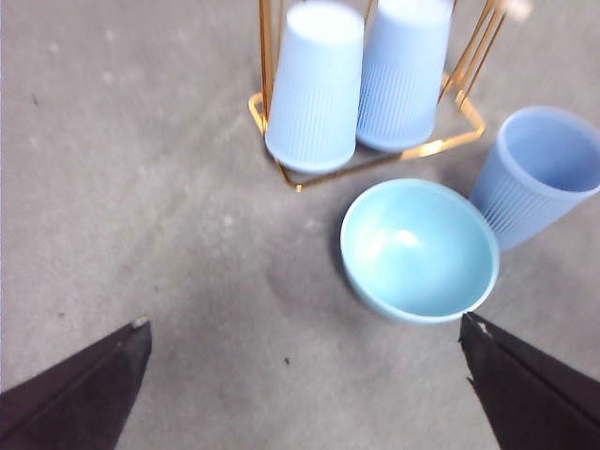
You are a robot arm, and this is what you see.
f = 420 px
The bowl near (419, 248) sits 272 mm from the gripper's fingertips.
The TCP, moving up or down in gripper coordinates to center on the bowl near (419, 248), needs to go 80 mm down.
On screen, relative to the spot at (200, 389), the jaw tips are higher.
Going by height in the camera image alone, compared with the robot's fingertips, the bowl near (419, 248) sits higher.
